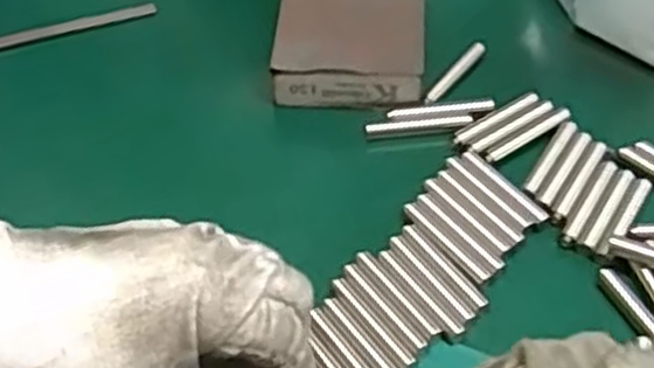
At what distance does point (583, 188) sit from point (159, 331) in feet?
0.668

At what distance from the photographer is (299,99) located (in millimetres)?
418

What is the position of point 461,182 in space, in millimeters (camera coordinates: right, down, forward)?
(58, 0, 382)

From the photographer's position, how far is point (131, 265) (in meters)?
0.264

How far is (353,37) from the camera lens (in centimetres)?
41.9

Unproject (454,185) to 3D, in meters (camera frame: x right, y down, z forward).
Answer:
(0.054, 0.001, 0.380)

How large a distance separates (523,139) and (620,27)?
0.255 feet

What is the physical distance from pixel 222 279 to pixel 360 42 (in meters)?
0.180

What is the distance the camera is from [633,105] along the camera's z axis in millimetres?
453

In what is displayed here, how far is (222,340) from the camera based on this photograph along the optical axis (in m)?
0.269

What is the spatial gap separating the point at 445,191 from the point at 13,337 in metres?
0.196

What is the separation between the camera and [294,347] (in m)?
0.282

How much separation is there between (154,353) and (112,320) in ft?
0.052

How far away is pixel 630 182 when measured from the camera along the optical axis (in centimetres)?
38.3

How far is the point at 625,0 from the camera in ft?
1.372

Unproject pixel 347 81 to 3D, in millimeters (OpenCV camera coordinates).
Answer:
(9, -47, 410)

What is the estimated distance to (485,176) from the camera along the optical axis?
38.4 cm
